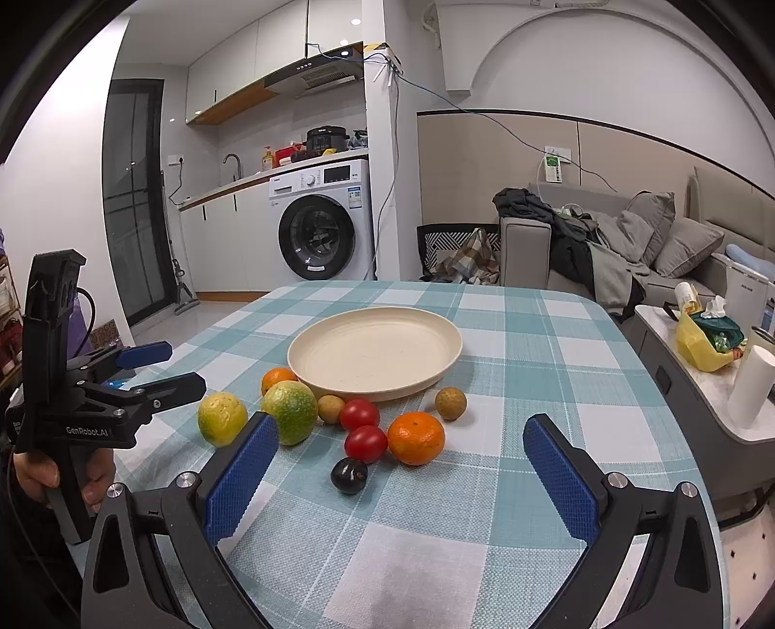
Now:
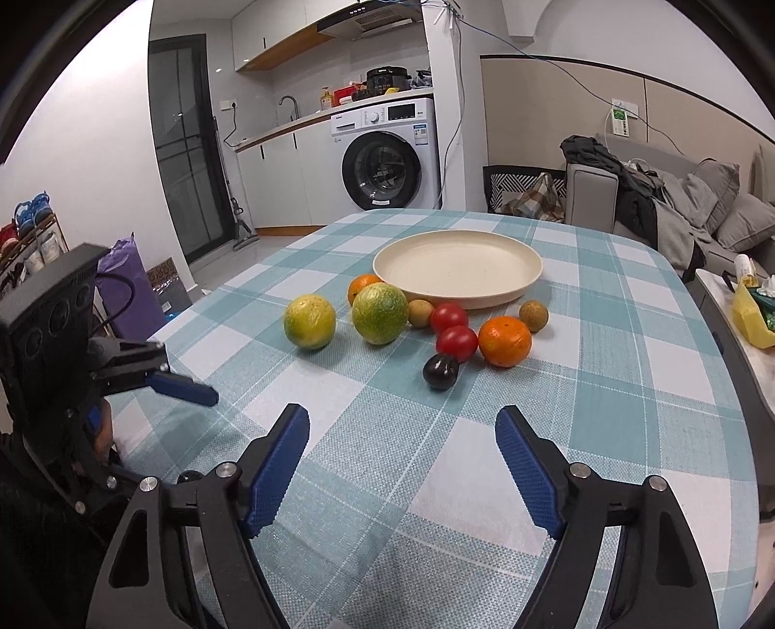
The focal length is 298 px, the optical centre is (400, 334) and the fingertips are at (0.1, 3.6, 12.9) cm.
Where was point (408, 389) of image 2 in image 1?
[318, 493]
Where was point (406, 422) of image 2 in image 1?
[317, 528]
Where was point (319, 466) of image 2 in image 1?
[237, 570]
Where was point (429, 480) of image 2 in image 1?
[342, 586]
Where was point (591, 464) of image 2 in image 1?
[513, 560]
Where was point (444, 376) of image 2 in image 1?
[351, 482]
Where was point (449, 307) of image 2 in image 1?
[358, 403]
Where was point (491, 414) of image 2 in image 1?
[403, 517]
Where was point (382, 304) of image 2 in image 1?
[287, 406]
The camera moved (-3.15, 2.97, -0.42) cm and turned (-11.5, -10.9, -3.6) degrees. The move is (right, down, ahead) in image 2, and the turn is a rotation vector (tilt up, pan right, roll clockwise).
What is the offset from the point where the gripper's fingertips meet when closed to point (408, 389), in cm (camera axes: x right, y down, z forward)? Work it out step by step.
Same point in image 1: (318, 493)
Lens distortion: too large to triangulate
Estimated depth ≈ 21.1 cm
Right of the camera = (x − centre x) × depth ÷ focal length = (408 − 400) × 21.1 ÷ 298 = 0.6 cm
Down from the camera = (y − centre y) × depth ÷ focal length = (389 − 334) × 21.1 ÷ 298 = 3.9 cm
From the fingertips = (right, down, depth) − fingertips = (0.6, 3.9, 21.1) − (0.1, 3.6, 12.9) = (0.5, 0.3, 8.2) cm
Would closing now pinch that exact spot? no
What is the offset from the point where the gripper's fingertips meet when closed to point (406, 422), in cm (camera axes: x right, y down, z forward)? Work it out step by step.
Same point in image 1: (317, 528)
Lens distortion: too large to triangulate
Estimated depth ≈ 18.9 cm
Right of the camera = (x − centre x) × depth ÷ focal length = (406 − 400) × 18.9 ÷ 298 = 0.4 cm
Down from the camera = (y − centre y) × depth ÷ focal length = (422 − 334) × 18.9 ÷ 298 = 5.6 cm
From the fingertips = (right, down, depth) − fingertips = (0.4, 5.6, 18.9) − (0.1, 3.6, 12.9) = (0.3, 2.0, 6.0) cm
Would closing now pinch that exact spot? no
